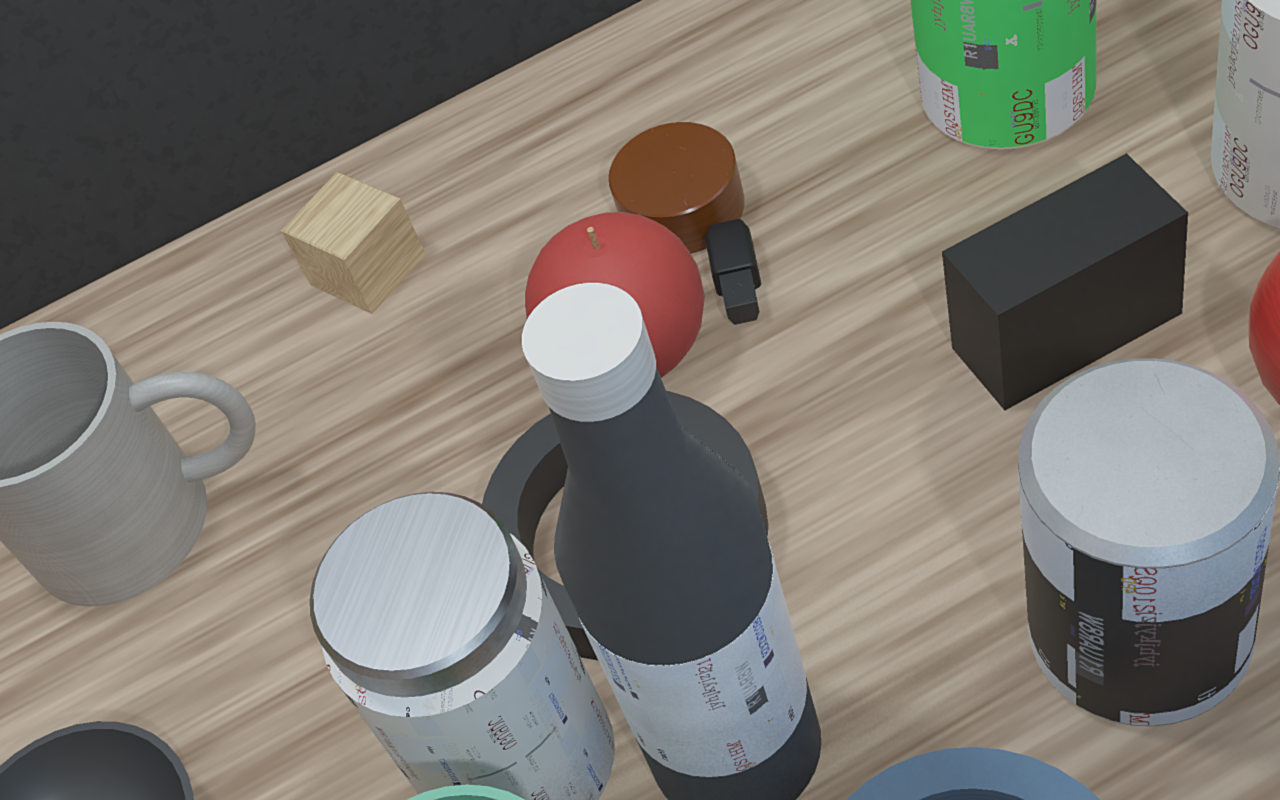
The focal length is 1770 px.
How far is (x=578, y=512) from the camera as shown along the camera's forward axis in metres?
0.474

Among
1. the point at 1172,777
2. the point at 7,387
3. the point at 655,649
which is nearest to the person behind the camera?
the point at 655,649

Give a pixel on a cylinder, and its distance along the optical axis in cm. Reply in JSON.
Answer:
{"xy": [679, 180], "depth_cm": 73.9}

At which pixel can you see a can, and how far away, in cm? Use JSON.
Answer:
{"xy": [1146, 537], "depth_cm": 50.2}

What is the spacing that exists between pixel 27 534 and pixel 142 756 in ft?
0.313

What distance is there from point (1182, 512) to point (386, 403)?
34.8cm

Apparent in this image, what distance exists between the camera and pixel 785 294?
28.56 inches

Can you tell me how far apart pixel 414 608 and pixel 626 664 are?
64 mm

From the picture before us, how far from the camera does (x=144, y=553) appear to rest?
27.12 inches

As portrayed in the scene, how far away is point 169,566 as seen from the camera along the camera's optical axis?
27.65 inches

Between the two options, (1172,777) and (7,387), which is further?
(7,387)

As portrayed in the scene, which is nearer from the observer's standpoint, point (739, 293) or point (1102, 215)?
point (1102, 215)

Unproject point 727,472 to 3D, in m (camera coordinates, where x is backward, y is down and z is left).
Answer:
(-0.491, 0.020, -0.024)

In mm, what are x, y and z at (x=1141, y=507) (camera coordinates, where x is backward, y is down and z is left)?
(-508, 31, -144)

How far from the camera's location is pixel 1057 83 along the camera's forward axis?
0.717m

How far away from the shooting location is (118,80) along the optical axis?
1.017 metres

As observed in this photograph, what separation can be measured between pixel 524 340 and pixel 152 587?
32.9 cm

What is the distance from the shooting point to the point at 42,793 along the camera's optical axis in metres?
0.642

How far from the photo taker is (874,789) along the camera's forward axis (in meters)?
0.566
